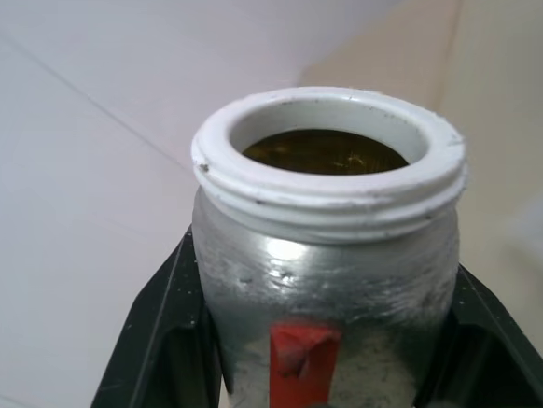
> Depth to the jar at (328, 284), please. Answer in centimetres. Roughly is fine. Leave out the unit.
5
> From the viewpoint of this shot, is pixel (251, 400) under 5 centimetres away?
No
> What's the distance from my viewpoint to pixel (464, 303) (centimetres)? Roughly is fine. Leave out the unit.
7
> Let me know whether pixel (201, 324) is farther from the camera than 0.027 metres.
Yes
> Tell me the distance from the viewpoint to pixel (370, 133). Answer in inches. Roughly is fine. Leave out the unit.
3
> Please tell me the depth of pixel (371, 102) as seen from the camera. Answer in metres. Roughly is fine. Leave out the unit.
0.07
